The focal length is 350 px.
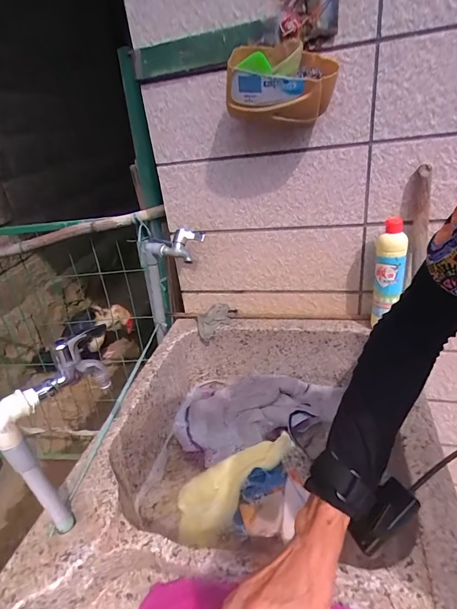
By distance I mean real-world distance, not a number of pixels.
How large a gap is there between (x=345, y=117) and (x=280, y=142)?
0.122m

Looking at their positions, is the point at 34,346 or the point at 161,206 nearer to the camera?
the point at 161,206

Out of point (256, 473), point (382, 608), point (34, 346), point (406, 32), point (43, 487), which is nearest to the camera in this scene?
point (382, 608)

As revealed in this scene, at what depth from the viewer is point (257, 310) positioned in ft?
2.895

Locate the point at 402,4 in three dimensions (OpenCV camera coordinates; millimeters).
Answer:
(263, -455, 536)

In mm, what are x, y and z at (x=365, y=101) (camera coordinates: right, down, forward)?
(239, -353, 616)

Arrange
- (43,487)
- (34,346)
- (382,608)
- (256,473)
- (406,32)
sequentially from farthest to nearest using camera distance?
(34,346), (256,473), (406,32), (43,487), (382,608)

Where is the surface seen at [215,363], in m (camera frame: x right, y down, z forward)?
(-0.035, 0.157, 0.939)

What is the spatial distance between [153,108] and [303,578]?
803mm

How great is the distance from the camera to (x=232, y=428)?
2.555 ft

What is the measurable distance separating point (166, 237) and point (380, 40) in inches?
27.55

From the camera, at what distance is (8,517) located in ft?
4.567

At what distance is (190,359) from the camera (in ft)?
2.966

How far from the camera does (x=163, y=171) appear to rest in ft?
2.598

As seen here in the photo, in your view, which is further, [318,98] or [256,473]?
[256,473]

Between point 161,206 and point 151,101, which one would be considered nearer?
point 151,101

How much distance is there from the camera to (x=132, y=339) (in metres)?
2.519

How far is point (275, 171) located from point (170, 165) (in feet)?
0.787

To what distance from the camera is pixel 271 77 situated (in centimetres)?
54.6

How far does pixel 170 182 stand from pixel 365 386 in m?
0.640

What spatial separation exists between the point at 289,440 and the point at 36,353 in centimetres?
177.5

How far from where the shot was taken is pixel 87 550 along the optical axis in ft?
1.467

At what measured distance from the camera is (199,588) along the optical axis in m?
0.439
